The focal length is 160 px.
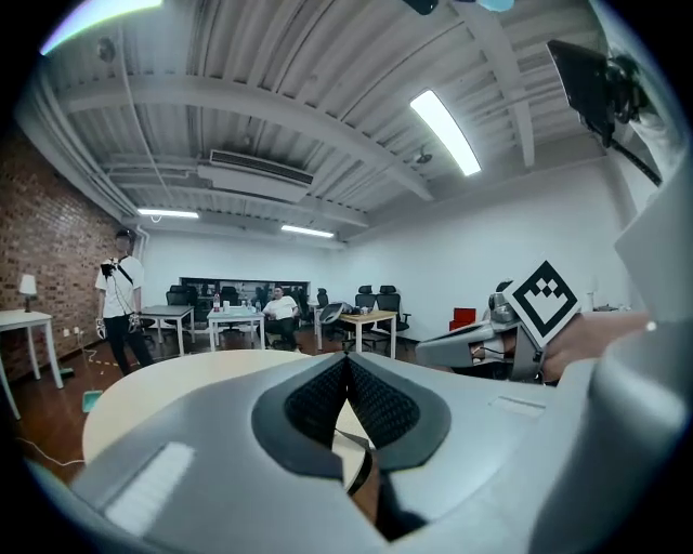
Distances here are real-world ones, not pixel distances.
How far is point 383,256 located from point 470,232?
1.880 meters

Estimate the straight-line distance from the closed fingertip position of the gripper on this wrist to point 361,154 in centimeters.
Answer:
214.5

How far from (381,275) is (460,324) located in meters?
1.973

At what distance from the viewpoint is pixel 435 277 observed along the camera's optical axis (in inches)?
106.83

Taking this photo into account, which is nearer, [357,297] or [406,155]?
[406,155]

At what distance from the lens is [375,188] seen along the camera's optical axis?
288.1 centimetres

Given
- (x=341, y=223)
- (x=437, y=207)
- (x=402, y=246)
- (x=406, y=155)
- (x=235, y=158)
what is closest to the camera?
(x=235, y=158)

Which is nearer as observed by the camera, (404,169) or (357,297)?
(404,169)

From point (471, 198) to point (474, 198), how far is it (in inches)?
2.13

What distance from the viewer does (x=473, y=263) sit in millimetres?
2186

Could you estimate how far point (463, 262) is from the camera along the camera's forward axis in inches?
91.21

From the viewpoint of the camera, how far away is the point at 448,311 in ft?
8.210

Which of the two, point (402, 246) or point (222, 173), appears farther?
point (402, 246)

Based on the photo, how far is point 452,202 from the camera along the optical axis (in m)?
2.411

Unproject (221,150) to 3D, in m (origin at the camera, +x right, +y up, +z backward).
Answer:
(-1.499, 1.487, -1.393)

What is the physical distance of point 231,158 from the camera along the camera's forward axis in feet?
4.923

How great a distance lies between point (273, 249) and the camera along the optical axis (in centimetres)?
431.8

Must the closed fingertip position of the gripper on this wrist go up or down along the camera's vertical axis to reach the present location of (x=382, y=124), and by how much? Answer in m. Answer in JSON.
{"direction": "up", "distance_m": 1.806}

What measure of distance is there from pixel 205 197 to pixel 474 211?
5069 millimetres

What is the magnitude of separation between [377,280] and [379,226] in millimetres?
1287

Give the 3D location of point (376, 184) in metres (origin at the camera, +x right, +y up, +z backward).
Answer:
(0.552, 1.652, -2.753)

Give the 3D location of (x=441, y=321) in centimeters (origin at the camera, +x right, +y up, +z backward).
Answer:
(168.2, -84.6, -259.5)

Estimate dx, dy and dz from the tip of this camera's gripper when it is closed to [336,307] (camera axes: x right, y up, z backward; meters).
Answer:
(-0.153, -0.437, -2.231)

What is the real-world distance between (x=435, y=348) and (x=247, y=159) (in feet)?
8.200

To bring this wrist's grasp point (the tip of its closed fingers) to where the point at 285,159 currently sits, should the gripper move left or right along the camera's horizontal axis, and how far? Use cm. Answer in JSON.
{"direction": "left", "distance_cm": 90.2}

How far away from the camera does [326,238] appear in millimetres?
4659

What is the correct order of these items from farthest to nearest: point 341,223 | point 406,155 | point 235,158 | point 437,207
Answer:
1. point 341,223
2. point 437,207
3. point 406,155
4. point 235,158
